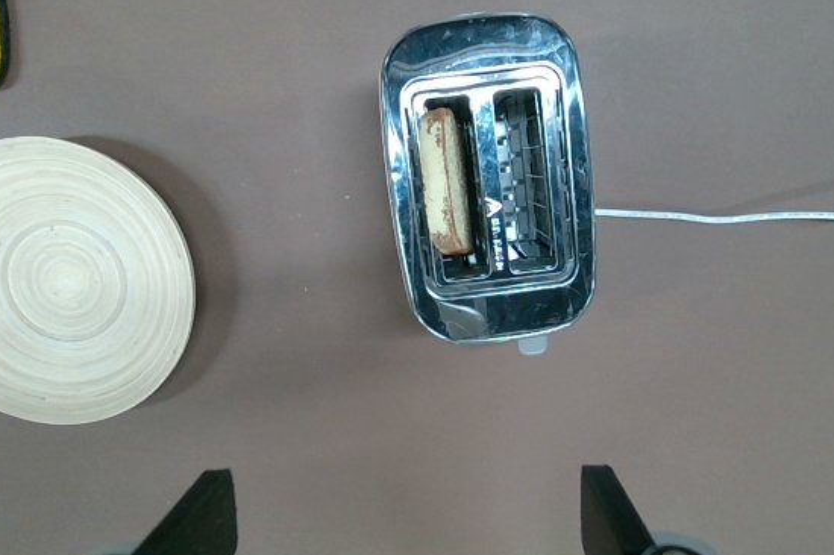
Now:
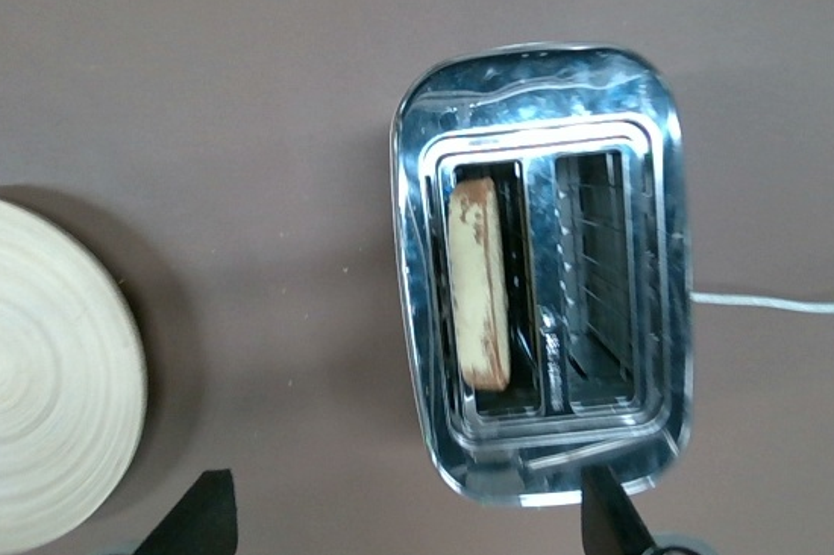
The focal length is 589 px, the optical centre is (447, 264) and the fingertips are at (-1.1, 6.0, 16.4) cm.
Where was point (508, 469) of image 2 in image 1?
[469, 316]
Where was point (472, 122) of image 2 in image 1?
[435, 69]
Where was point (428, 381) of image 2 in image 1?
[409, 252]
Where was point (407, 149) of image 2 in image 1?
[390, 89]
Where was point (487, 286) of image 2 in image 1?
[445, 174]
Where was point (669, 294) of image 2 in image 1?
[575, 187]
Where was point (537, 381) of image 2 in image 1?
[486, 254]
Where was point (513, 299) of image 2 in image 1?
[470, 197]
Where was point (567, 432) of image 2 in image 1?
[507, 286]
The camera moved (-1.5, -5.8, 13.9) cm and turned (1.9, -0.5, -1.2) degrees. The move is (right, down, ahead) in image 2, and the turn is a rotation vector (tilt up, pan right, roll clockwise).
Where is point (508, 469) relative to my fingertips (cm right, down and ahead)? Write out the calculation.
In image 1: (469, 316)
Lens distortion: small
Without the rotation = (469, 316) rotated by (-1.9, 0.5, 1.2) degrees = (473, 336)
Parallax in y = 336 - 469 = -133 px
Pixels from centre = 336 - 264 = 72 px
Depth = (focal length × move down - pixels from centre × move ahead) / parallax = (589 × (-5.8) - 72 × 13.9) / (-133) = (-3416.2 - 1000.8) / (-133) = -4417 / (-133) = 33.2 cm
Right of the camera = (x - centre x) × depth / focal length = (508 - 447) × 33.2 / 589 = 3.4 cm
Down from the camera = (y - centre y) × depth / focal length = (469 - 264) × 33.2 / 589 = 11.6 cm
From the fingertips = (right, down, depth) - fingertips = (3.4, 11.6, 33.2) - (-1.1, 6.0, 16.4) = (4.5, 5.6, 16.8) cm
Between the fingers? no
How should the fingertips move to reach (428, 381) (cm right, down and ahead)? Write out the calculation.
In image 1: (409, 252)
Lens distortion: small
Without the rotation = (409, 252) rotated by (-1.9, 0.5, 1.2) degrees = (414, 271)
Parallax in y = 271 - 381 = -110 px
Pixels from centre = 271 - 264 = 7 px
Depth = (focal length × move down - pixels from centre × move ahead) / parallax = (589 × (-5.8) - 7 × 13.9) / (-110) = (-3416.2 - 97.3) / (-110) = -3513.5 / (-110) = 31.9 cm
Right of the camera = (x - centre x) × depth / focal length = (428 - 447) × 31.9 / 589 = -1.0 cm
Down from the camera = (y - centre y) × depth / focal length = (381 - 264) × 31.9 / 589 = 6.3 cm
From the fingertips = (right, down, depth) - fingertips = (-1.0, 6.3, 31.9) - (-1.1, 6.0, 16.4) = (0.1, 0.3, 15.5) cm
Between the fingers? no
